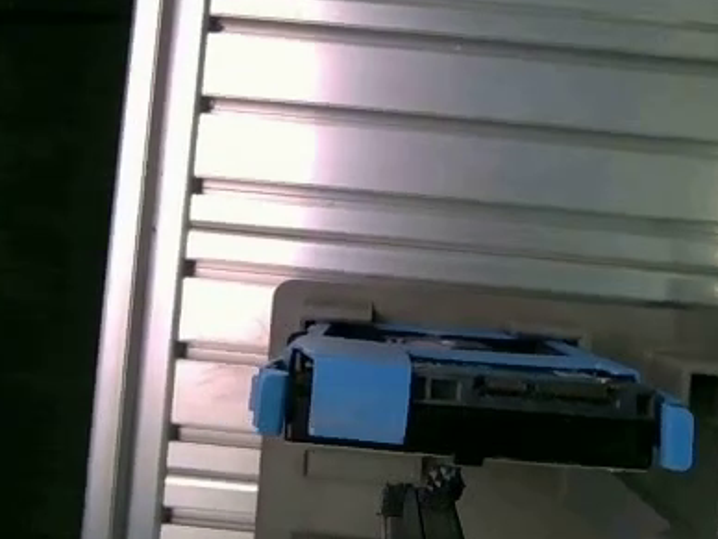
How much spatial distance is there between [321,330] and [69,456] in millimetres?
1036

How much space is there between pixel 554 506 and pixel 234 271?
18.8 cm

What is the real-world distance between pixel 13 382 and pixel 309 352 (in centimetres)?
111.5

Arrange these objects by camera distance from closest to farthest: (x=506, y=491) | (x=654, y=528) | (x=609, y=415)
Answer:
(x=609, y=415) → (x=654, y=528) → (x=506, y=491)

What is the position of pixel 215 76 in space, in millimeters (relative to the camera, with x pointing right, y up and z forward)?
(-70, 94, 354)

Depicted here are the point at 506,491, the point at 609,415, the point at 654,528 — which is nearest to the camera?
the point at 609,415

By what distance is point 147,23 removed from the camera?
1.159ft

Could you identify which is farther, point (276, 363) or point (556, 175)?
point (556, 175)

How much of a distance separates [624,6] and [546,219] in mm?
111

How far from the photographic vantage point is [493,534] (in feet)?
1.141

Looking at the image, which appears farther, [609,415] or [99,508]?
[99,508]

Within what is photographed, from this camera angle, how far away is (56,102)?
3.809 ft

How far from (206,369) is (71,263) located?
2.938ft

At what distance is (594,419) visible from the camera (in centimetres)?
19.9

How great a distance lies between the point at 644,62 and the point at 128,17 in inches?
39.28

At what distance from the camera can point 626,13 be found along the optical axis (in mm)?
347

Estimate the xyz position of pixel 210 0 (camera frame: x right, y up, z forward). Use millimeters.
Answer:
(-73, 132, 355)

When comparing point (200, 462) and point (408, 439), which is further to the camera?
point (200, 462)

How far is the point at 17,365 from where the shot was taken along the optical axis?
1172 mm

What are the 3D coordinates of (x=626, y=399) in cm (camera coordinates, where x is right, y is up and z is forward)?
(7.3, -3.5, 20.0)

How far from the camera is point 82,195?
1.162m

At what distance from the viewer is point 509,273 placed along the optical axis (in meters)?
0.352

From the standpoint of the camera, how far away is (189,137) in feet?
1.164
